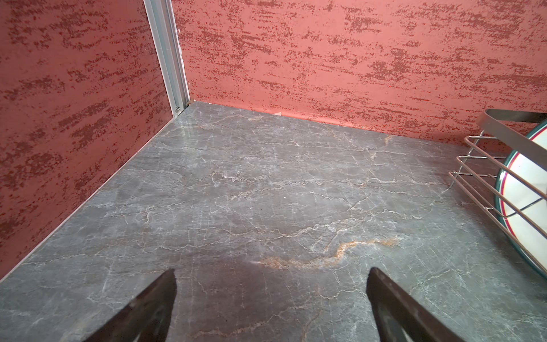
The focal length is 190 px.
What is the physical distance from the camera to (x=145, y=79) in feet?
1.200

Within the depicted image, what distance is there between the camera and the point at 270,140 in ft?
1.165

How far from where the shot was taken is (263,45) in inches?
14.62

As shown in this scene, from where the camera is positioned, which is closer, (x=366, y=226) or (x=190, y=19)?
(x=366, y=226)

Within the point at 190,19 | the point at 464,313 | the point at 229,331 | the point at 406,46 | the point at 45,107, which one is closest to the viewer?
the point at 229,331

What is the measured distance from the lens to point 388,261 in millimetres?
211

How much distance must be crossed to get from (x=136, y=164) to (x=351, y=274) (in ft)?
1.023

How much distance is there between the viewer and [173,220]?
0.221m

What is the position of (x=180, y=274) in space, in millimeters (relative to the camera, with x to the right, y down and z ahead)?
(-86, 93, 182)

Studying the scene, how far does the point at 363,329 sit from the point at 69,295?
25.4cm

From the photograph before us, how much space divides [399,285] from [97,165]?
1.408 feet

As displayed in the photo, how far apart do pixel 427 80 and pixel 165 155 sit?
48.2 centimetres

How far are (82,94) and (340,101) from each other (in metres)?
0.436

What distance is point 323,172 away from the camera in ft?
0.995

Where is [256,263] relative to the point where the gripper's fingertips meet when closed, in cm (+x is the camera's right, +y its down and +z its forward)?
(-1.4, 3.7, 10.0)

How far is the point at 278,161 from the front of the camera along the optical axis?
1.021ft

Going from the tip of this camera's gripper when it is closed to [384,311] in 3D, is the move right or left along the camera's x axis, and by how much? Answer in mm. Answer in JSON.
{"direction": "right", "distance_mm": 49}

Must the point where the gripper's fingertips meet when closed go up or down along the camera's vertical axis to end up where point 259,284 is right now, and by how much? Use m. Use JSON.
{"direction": "down", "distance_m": 0.050}

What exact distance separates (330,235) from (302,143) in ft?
0.580

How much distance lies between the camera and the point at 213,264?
190 mm

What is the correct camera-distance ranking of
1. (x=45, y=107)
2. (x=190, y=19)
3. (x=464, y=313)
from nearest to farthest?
(x=464, y=313) → (x=45, y=107) → (x=190, y=19)

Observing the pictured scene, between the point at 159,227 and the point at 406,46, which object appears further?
the point at 406,46

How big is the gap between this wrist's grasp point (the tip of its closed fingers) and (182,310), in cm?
11.8

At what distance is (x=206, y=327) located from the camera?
156 millimetres

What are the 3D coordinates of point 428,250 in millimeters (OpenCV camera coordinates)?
(184, 88, 224)

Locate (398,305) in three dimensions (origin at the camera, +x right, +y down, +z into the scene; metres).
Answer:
(0.047, 0.047, 0.071)
